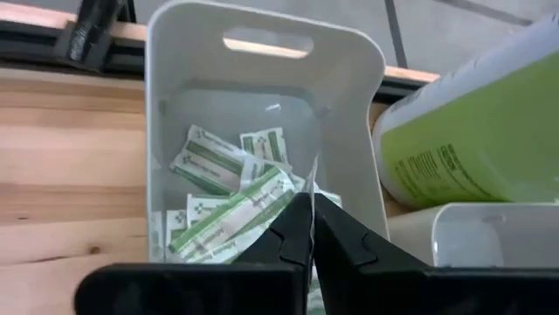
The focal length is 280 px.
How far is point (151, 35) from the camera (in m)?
0.122
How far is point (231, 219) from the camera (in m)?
0.167
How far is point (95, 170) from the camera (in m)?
0.172
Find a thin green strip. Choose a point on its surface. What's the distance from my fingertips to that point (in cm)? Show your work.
Where the fingertips would meet: at (307, 209), depth ≈ 11.0 cm
Thin green strip: at (224, 161), depth ≈ 19.4 cm
Ahead = object depth - fingertip depth = 19.4 - 11.0 = 8.4 cm
Right of the fingertips ≈ -4.9 cm
Down from the fingertips ≈ -1.8 cm
Distance = √(ahead² + right² + down²) = √(8.4² + (-4.9)² + (-1.8)²) = 9.9 cm
